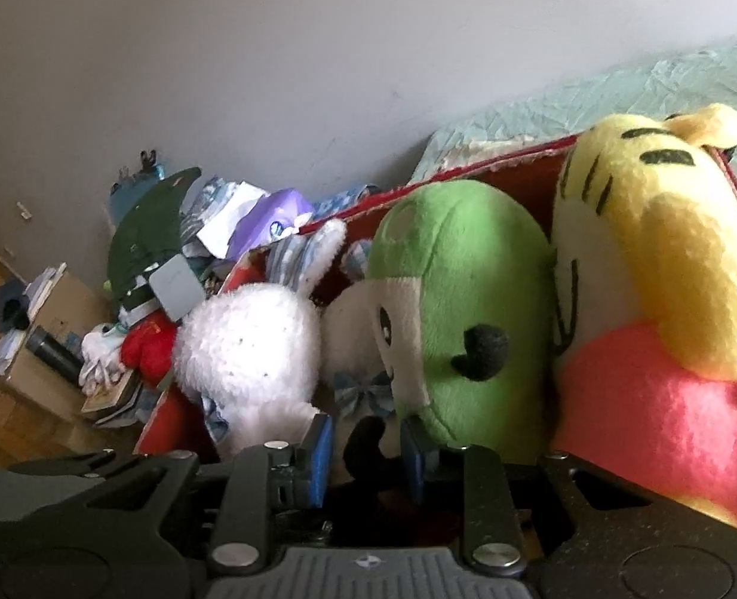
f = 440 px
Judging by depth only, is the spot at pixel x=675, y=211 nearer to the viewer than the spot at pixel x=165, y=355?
yes

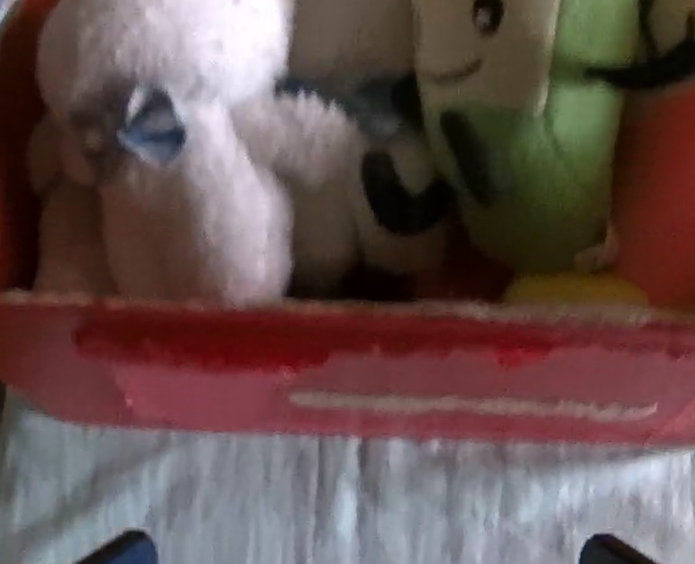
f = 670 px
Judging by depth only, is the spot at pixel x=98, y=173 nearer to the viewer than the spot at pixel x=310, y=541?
yes

